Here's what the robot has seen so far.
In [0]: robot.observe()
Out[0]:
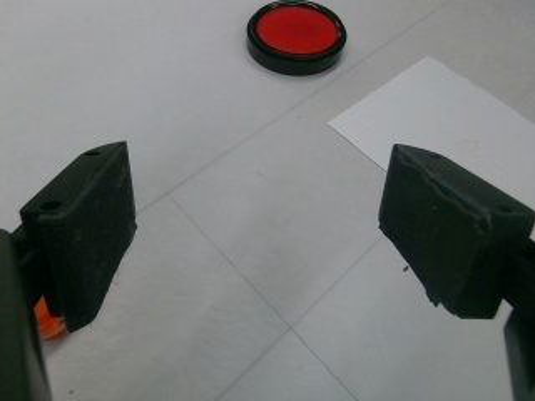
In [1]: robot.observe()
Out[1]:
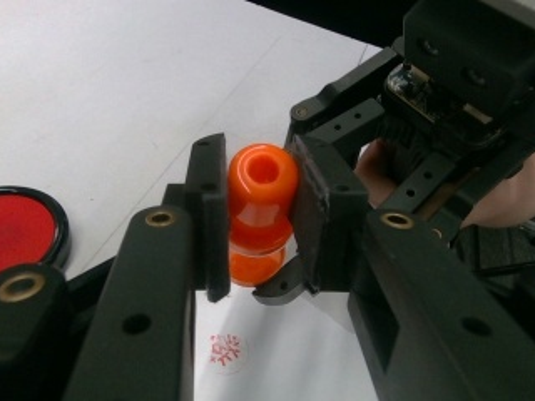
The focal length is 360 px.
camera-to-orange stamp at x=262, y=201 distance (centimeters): 9.6
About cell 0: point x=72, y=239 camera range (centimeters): 7.1
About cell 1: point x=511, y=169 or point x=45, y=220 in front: point x=511, y=169
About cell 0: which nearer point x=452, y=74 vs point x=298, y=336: point x=298, y=336
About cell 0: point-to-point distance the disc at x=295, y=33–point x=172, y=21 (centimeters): 9.4
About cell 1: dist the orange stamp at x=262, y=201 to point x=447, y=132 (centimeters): 8.7
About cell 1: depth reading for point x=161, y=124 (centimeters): 27.3
